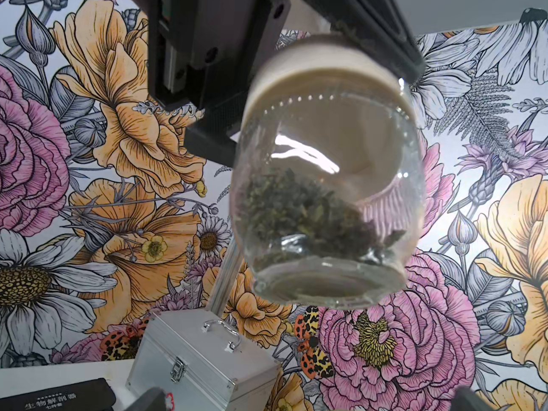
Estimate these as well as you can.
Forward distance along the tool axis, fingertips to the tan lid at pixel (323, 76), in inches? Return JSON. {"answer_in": 1.6}
